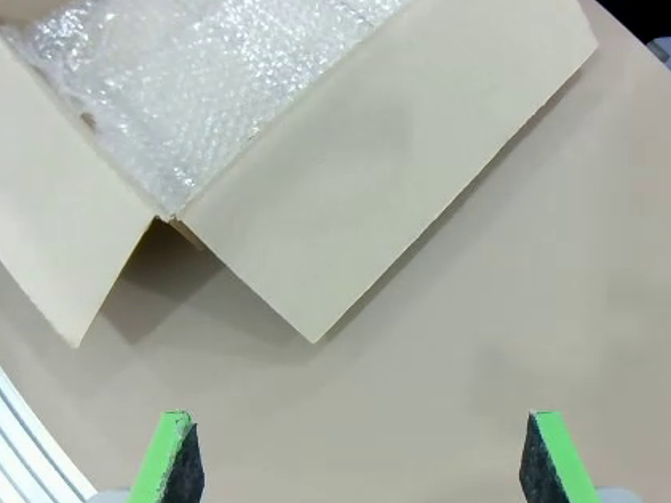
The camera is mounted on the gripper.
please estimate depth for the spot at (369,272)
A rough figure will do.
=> 40 cm.
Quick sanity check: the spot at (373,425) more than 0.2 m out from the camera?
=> Yes.
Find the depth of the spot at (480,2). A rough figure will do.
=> 38 cm.
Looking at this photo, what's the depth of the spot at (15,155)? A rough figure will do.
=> 35 cm.
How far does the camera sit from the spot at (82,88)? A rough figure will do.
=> 44 cm.
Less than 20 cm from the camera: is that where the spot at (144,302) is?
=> No.
